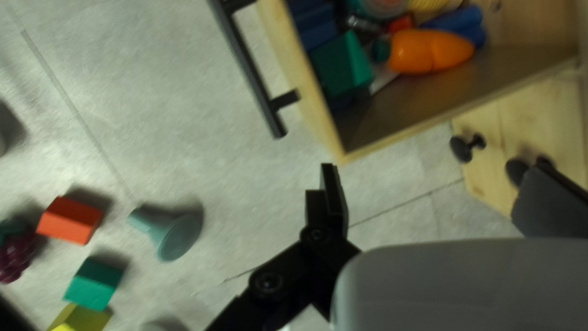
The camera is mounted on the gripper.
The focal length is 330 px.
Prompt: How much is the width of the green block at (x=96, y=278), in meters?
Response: The green block at (x=96, y=278) has a width of 0.040 m.

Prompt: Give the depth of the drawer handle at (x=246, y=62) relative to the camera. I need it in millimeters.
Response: The estimated depth of the drawer handle at (x=246, y=62) from the camera is 238 mm.

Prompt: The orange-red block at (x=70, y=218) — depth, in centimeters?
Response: The range from the camera to the orange-red block at (x=70, y=218) is 29.6 cm.

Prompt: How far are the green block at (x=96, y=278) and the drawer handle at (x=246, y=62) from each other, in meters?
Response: Measured in 3D, the distance from the green block at (x=96, y=278) to the drawer handle at (x=246, y=62) is 0.265 m.

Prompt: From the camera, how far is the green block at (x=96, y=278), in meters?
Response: In camera coordinates, the green block at (x=96, y=278) has a depth of 0.328 m.

